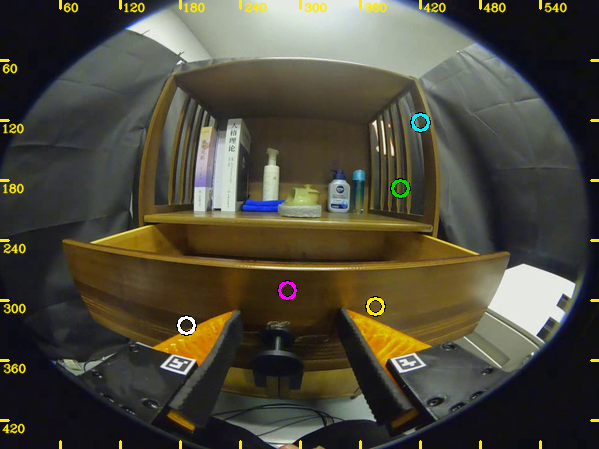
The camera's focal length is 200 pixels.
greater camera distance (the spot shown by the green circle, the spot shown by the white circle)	the spot shown by the green circle
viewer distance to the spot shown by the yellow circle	14.2 cm
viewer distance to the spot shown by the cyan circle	31.6 cm
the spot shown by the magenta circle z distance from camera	13.5 cm
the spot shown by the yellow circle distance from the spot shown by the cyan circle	41.0 cm
